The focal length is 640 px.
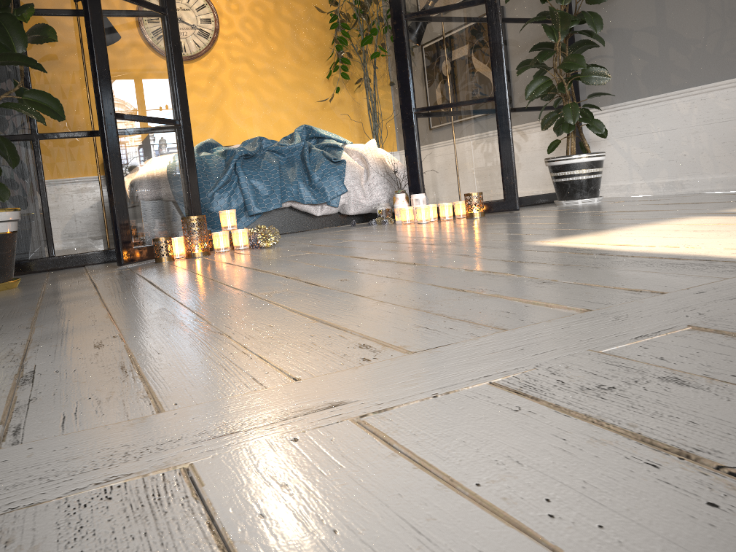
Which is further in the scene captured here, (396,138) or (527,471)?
(396,138)

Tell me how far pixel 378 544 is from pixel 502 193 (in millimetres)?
3442

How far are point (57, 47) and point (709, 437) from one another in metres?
3.27

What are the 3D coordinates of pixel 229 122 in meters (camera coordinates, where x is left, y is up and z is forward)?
(1.31, 1.44, 6.00)

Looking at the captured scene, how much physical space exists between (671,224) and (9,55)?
2.43m

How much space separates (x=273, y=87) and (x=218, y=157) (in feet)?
8.16

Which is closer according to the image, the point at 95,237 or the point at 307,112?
the point at 95,237

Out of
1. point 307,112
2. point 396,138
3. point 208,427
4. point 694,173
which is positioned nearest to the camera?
point 208,427

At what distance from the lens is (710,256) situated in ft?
4.49

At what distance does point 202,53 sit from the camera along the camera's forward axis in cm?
579

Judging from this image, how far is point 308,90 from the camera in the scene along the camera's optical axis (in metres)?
6.31

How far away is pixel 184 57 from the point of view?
18.8 feet

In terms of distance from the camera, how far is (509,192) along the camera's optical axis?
3.67m

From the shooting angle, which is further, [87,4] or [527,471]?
[87,4]

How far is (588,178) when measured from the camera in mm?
3768

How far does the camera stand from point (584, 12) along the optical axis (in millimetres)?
3546

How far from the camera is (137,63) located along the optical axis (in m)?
2.92

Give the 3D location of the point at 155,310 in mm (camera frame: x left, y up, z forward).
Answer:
(484, -77, 1479)

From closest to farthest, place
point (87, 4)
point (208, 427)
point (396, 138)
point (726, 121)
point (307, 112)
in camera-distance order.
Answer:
point (208, 427)
point (87, 4)
point (726, 121)
point (307, 112)
point (396, 138)

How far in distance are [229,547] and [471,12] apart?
11.9ft

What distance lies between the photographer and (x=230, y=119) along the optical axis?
19.7ft

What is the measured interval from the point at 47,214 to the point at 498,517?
10.2 feet

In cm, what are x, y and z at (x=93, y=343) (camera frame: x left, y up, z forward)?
(48, -12, 114)
